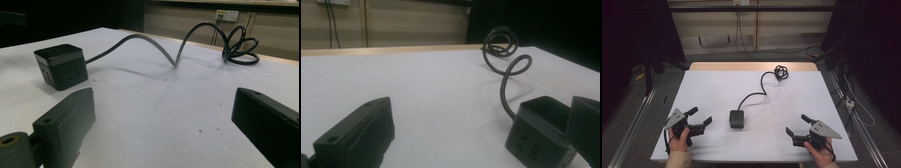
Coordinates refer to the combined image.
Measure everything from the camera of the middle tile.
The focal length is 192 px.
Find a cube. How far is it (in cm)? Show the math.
Position in the image: (538, 136)
Opposite edges: (518, 110), (572, 159)
Span in pixels = √((572 − 518)² + (159 − 110)²) = 73 px
Physical span ≈ 7.4 cm
Distance = focal length × physical span ÷ span in pixels = 192 × 7.4 ÷ 73 = 19.5 cm
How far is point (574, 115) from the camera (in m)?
0.09
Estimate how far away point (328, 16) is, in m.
1.13
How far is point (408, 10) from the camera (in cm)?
140.8
